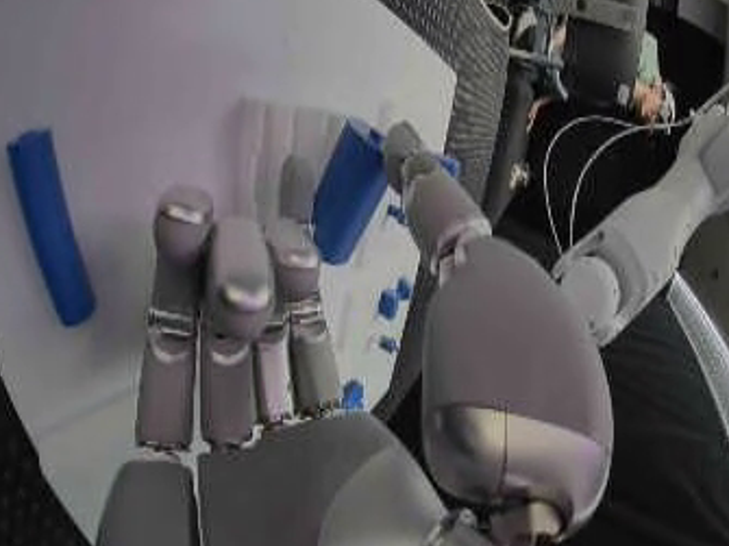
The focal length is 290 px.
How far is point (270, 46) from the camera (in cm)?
11.9
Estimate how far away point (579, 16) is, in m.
0.811
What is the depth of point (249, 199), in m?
0.135
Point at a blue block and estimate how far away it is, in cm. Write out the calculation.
Location: (351, 190)
Edge pixels: (321, 182), (377, 206)
Size in the image = sqrt((377 - 321)^2 + (206 - 182)^2) = 61 px
Actual size ≈ 3.1 cm
Distance = focal length * actual size / size in the image = 290 * 3.1 / 61 = 14.7 cm
